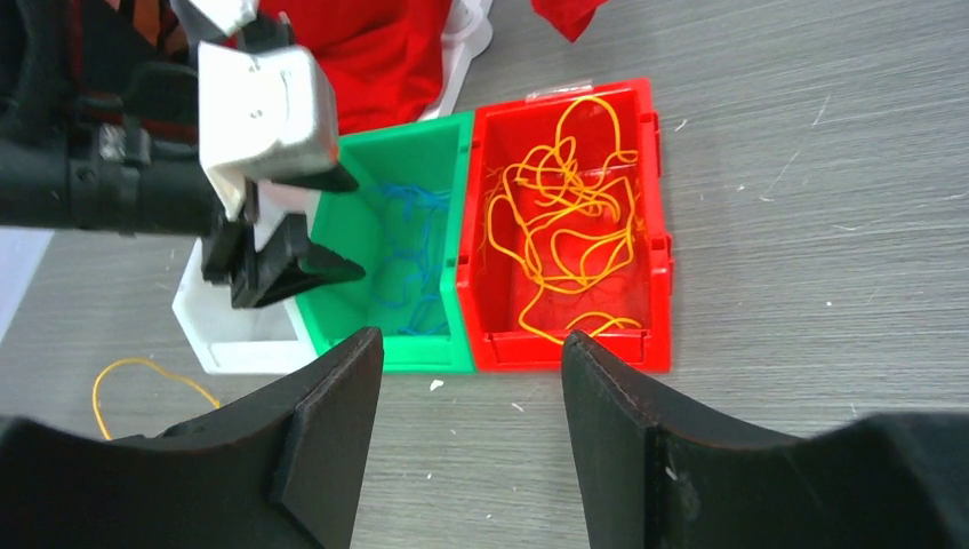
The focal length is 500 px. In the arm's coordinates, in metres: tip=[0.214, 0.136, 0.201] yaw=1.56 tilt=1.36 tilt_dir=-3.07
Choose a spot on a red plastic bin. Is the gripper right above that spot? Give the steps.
Red plastic bin: at (513, 125)
Where the gripper would land: (584, 440)
Error right in the picture ≈ -0.017 m
Error up in the picture ≈ 0.207 m
Picture right, in the arm's axes = (cos(yaw), sin(yaw)) = (cos(1.56), sin(1.56)) = (0.011, 1.000)
Picture up, in the arm's axes = (-sin(yaw), cos(yaw)) = (-1.000, 0.011)
Move = error right × picture right + error up × picture up = -0.017 × (0.011, 1.000) + 0.207 × (-1.000, 0.011) = (-0.207, -0.015) m
New position = tip + move = (0.214, 0.136) + (-0.207, -0.015) = (0.007, 0.121) m
Distance to move = √((-0.207)² + (-0.015)²) = 0.208 m
Lined up (within 0.02 m)? 0.208 ≥ 0.02, so no
